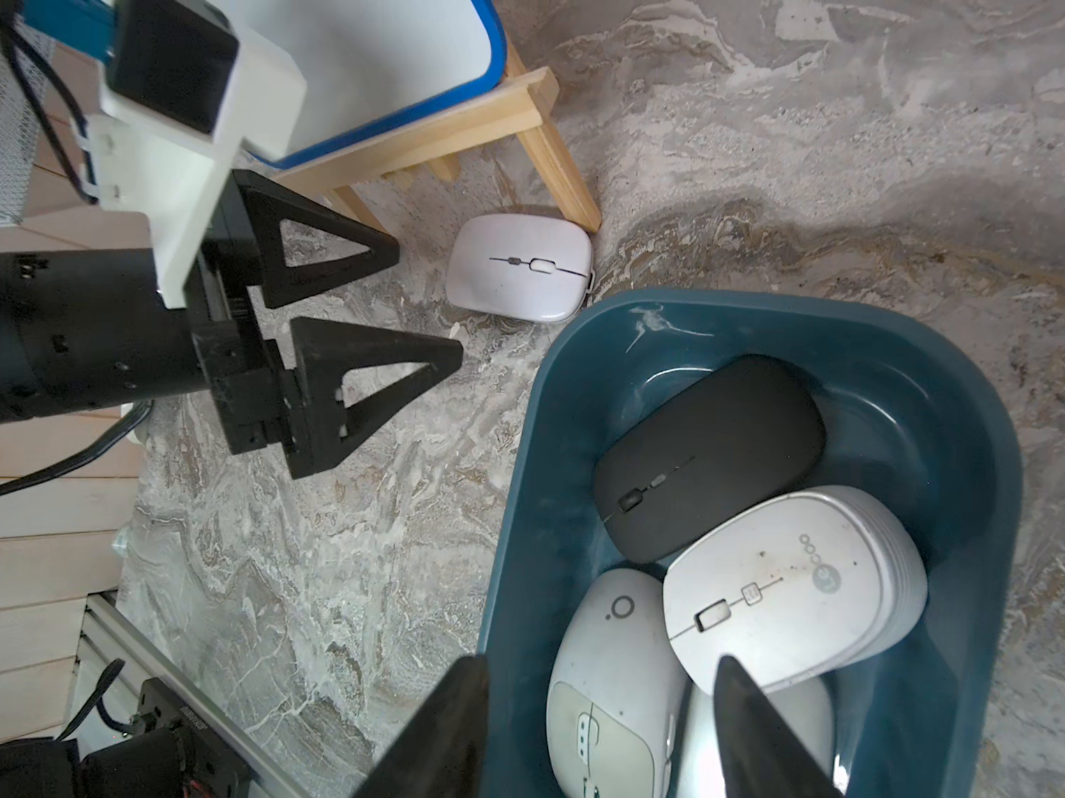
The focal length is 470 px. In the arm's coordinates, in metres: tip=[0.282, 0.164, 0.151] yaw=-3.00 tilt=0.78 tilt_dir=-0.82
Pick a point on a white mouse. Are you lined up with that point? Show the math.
White mouse: at (620, 678)
Going straight down, the gripper lands at: (731, 588)
Error right in the image ≈ -0.049 m
Error up in the image ≈ -0.040 m
Image right, in the arm's axes = (cos(yaw), sin(yaw)) = (cos(-3.00), sin(-3.00)) = (-0.990, -0.141)
Image up, in the arm's axes = (-sin(yaw), cos(yaw)) = (0.141, -0.990)
Move = error right × image right + error up × image up = -0.049 × (-0.990, -0.141) + (-0.040) × (0.141, -0.990) = (0.043, 0.047) m
Goal = tip + move = (0.282, 0.164) + (0.043, 0.047) = (0.325, 0.211) m
Distance to move = √(0.043² + 0.047²) = 0.064 m
Lined up (within 0.02 m)? 0.064 ≥ 0.02, so no
